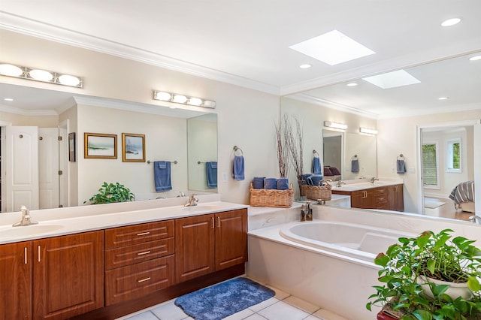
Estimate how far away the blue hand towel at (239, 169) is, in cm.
359.6
